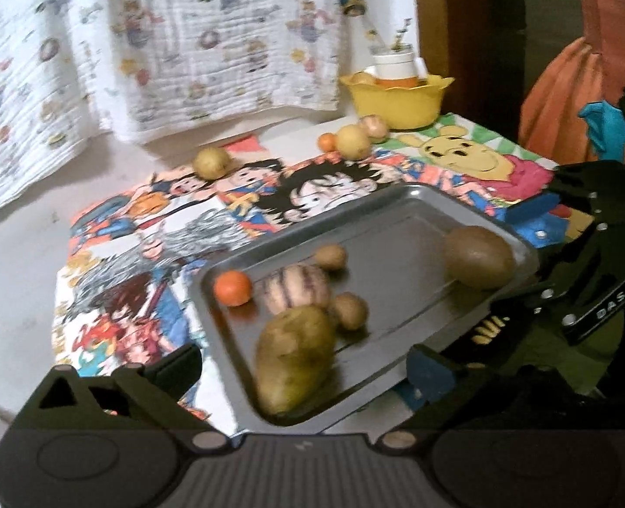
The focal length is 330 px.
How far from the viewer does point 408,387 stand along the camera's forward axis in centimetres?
20.7

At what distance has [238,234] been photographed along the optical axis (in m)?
0.372

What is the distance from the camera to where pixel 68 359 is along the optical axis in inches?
9.29

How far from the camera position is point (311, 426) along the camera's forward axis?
0.180m

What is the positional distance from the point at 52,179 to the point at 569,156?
109.3 cm

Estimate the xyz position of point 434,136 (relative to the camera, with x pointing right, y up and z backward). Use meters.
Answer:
(0.230, 0.222, -0.551)

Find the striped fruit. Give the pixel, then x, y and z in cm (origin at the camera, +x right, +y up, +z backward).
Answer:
(296, 287), at (-1.2, -2.5, -23.6)

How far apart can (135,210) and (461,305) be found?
46.8cm

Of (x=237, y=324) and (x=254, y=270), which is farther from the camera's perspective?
(x=254, y=270)

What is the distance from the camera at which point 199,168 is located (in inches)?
18.64

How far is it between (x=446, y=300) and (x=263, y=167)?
0.366 metres

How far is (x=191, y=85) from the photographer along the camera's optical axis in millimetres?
448

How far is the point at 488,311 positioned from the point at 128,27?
0.556m

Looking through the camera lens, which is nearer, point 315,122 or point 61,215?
point 61,215

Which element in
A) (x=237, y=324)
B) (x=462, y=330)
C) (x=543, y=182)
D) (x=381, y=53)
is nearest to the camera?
(x=462, y=330)

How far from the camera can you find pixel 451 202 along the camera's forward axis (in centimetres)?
35.2

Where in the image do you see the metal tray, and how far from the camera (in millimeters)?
[405,227], 348 millimeters

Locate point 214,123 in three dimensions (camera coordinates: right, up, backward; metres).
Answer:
(-0.169, 0.229, -0.515)

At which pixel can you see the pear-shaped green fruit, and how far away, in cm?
(293, 358), 18.3 cm

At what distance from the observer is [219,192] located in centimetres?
46.3
